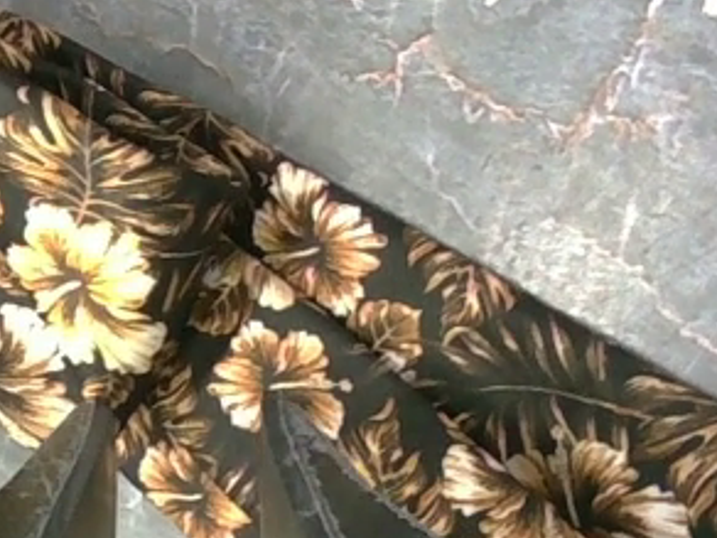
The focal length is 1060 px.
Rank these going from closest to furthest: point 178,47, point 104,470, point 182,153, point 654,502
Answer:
point 104,470 → point 654,502 → point 182,153 → point 178,47

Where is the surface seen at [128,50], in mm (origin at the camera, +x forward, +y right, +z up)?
(200, -44, 42)

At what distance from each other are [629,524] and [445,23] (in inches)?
3.10

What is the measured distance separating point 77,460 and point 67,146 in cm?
5.9

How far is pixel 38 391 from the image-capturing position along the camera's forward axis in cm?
16.9

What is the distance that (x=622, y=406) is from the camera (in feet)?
0.49

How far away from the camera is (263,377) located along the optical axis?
17.2cm

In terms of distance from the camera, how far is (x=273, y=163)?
179mm

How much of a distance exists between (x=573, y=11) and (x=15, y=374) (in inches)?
4.04

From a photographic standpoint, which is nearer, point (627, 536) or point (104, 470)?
point (104, 470)

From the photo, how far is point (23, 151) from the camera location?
0.16 meters

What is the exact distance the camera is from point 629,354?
15.3 centimetres

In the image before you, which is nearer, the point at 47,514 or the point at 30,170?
the point at 47,514

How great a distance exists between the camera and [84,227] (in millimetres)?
159

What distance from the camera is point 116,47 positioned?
20.1 centimetres

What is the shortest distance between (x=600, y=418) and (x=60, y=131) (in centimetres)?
8.7

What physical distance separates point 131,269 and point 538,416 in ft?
0.21

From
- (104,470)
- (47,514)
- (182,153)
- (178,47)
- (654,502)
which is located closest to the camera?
(47,514)

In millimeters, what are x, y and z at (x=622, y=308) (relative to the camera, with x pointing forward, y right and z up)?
(155, 36, -6)

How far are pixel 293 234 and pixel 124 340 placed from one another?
33 millimetres

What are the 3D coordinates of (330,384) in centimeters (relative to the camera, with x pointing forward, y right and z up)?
(16.7, -0.5, -1.8)

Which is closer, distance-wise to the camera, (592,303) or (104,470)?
(104,470)

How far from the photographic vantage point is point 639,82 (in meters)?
0.16
